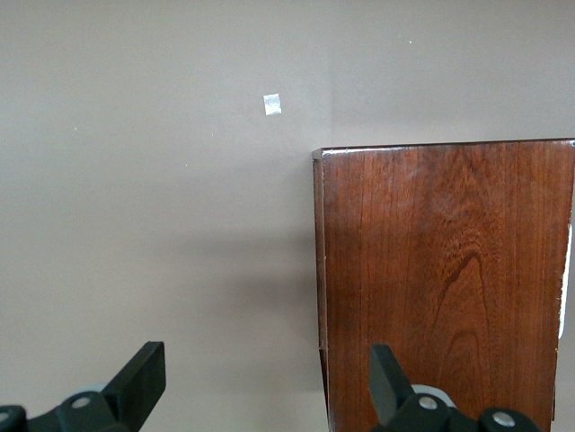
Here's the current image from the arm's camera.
Q: please estimate depth for point x=166, y=212
In inches, please.
A: 22.2 in
Q: please estimate depth for point x=162, y=267
In inches, please.
A: 22.8 in
Q: please estimate depth for point x=201, y=143
In inches, please.
A: 21.4 in
Q: please estimate depth for point x=150, y=73
In inches, please.
A: 20.7 in
Q: please estimate depth for point x=307, y=34
In inches, please.
A: 20.4 in
